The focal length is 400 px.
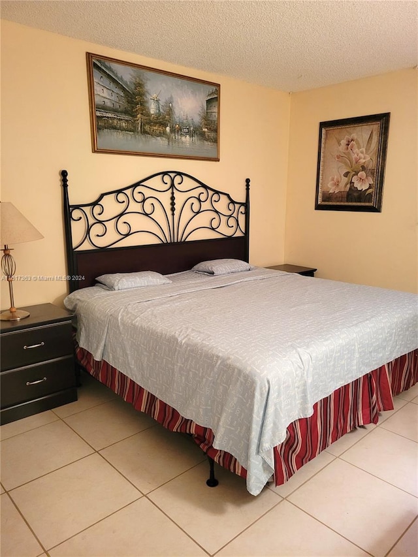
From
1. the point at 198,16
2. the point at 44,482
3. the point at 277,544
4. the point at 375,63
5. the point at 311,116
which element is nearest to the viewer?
the point at 277,544

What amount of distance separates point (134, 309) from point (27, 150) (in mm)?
1302

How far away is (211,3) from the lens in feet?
7.48

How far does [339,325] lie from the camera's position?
2.10 m

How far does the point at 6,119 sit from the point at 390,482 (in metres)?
2.97

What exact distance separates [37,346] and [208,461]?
4.00 ft

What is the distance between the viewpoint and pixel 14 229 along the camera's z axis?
7.72 feet

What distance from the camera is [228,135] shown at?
12.5 ft

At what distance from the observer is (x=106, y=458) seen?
6.82 ft

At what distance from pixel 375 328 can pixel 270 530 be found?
3.71 ft

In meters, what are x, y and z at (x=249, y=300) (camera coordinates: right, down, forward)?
(0.27, 0.14, 2.65)

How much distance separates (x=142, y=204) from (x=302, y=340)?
1952 millimetres

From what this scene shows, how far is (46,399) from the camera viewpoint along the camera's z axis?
252 centimetres

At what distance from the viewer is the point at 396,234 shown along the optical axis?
3.61m

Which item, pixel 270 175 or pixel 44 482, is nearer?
pixel 44 482

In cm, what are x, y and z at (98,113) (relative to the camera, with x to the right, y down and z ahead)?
(-81, -120, 295)

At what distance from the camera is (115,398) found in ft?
8.85

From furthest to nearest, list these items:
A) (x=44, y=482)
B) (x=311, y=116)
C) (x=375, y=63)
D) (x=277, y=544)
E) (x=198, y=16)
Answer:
(x=311, y=116)
(x=375, y=63)
(x=198, y=16)
(x=44, y=482)
(x=277, y=544)

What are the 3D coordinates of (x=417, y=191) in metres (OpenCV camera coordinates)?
(1.77, -0.74, 3.44)

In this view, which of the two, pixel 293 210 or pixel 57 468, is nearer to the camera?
pixel 57 468

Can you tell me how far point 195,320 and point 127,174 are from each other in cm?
157

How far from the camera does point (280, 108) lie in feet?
13.7

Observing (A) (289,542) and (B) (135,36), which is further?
(B) (135,36)
